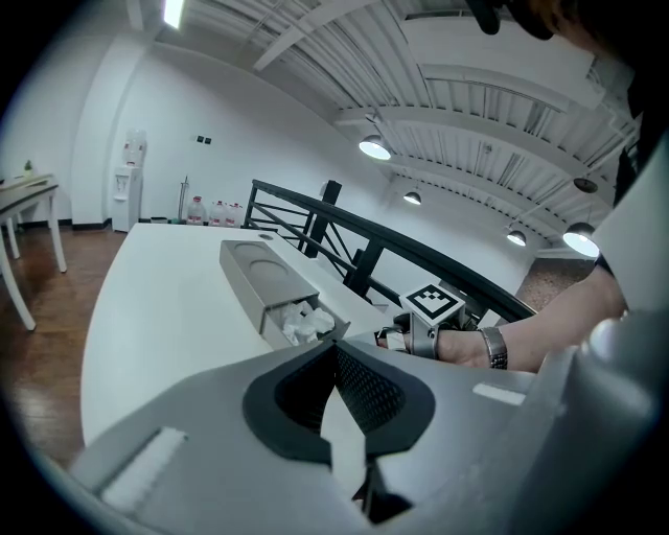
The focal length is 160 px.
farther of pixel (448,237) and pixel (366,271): pixel (448,237)
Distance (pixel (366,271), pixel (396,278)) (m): 4.47
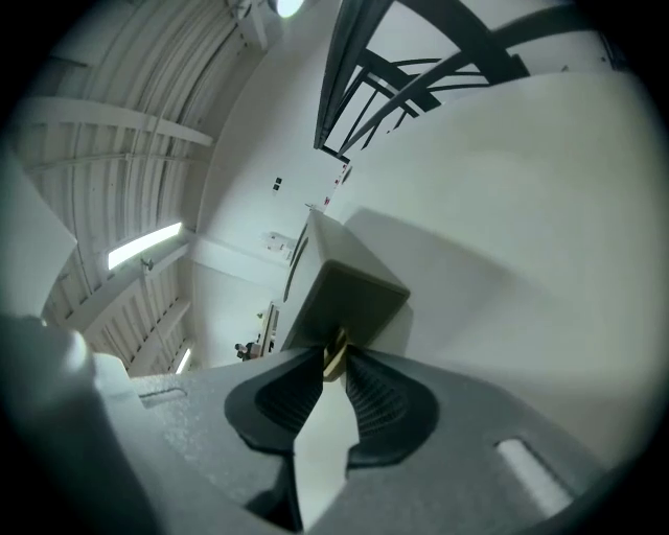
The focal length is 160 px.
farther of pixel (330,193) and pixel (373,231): pixel (330,193)
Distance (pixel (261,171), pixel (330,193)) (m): 1.17
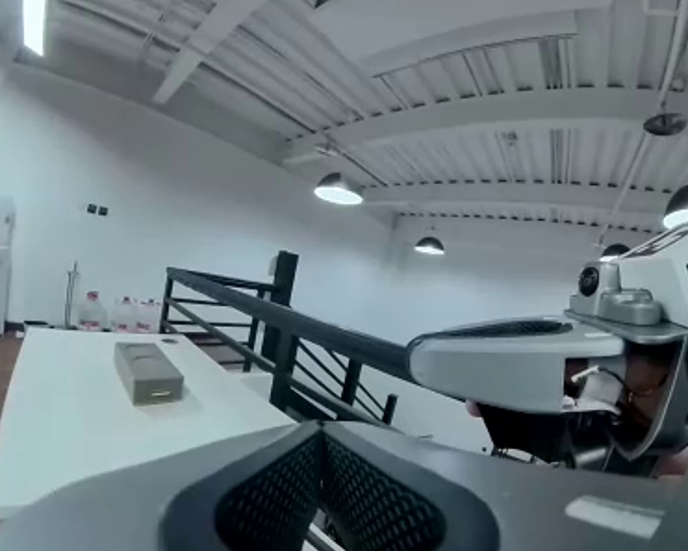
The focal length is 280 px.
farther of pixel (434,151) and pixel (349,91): pixel (434,151)
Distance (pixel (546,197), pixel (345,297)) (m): 3.63
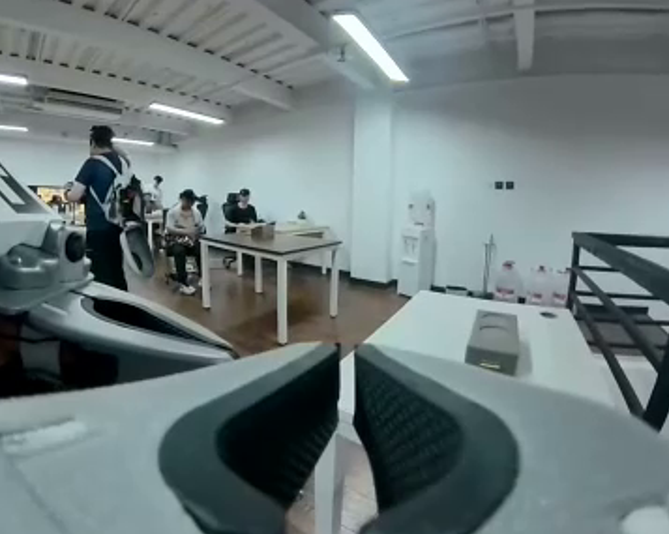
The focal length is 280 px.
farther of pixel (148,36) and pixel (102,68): pixel (102,68)
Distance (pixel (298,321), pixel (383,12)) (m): 2.90
